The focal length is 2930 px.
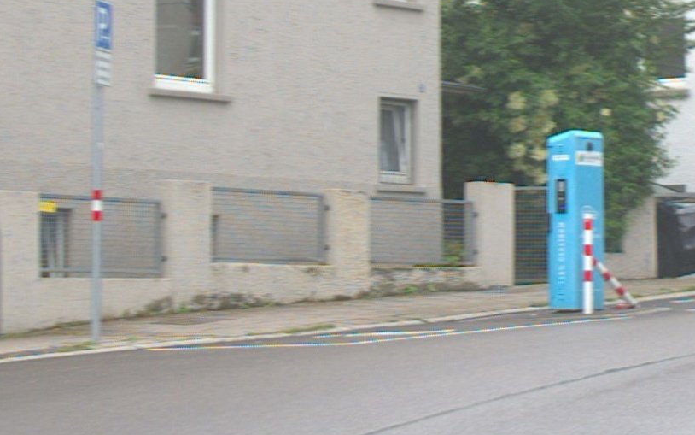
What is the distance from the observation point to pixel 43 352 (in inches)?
947

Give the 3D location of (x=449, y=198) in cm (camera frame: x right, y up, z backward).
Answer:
(120, 22, -3425)

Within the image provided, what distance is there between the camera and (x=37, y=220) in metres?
27.6

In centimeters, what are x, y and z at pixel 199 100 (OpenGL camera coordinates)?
(-159, 124, -3129)

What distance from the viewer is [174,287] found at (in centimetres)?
2942

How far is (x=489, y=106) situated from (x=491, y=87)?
1442 millimetres

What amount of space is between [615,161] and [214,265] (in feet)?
13.9

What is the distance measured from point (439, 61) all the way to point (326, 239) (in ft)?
10.2

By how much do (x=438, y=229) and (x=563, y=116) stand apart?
91.5 inches

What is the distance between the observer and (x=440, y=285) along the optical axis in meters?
33.2

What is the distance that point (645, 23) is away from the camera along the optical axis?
36.0m

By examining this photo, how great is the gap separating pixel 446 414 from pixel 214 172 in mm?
15859

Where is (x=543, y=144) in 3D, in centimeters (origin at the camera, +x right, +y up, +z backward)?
(239, 89, -3566)

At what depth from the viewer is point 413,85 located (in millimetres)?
34433

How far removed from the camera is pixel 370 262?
3220 cm

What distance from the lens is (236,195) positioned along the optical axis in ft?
99.6

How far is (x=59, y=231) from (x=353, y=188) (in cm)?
624

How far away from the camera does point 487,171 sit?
37639 millimetres
